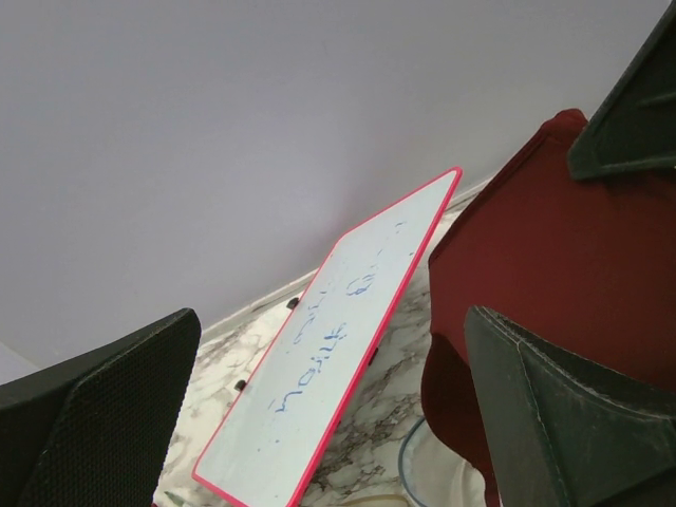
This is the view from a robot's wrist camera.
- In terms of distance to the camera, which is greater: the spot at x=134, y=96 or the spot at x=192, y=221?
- the spot at x=192, y=221
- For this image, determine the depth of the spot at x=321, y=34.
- 24.3 inches
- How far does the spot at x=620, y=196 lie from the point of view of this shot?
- 7.2 inches
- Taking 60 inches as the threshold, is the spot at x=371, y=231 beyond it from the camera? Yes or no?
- no
